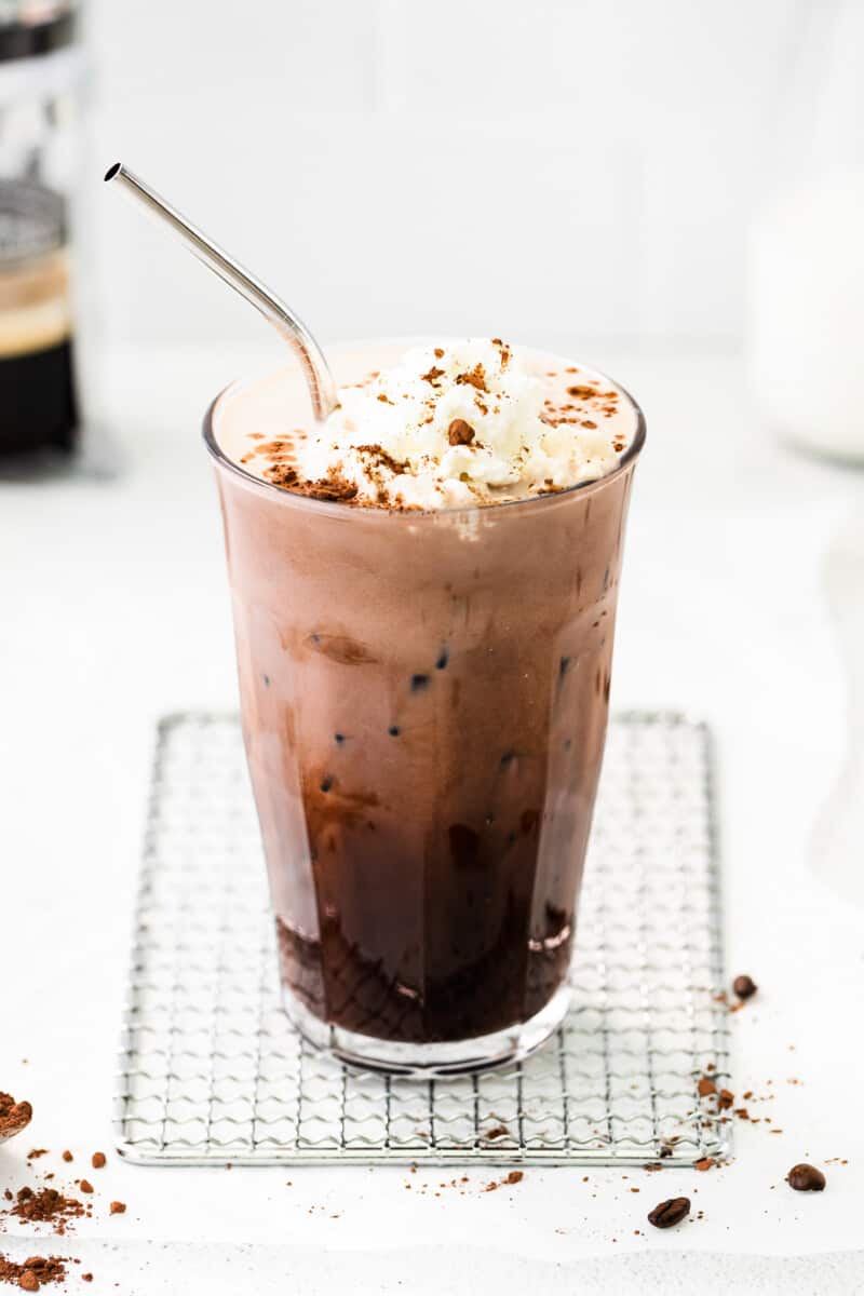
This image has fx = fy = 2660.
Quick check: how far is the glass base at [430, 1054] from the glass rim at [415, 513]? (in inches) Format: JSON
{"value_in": 5.3}
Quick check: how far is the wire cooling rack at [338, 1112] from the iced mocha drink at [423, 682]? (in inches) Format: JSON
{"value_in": 4.0}
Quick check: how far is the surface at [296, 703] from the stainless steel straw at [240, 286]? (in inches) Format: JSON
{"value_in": 3.4}
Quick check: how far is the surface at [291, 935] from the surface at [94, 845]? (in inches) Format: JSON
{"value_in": 3.3}
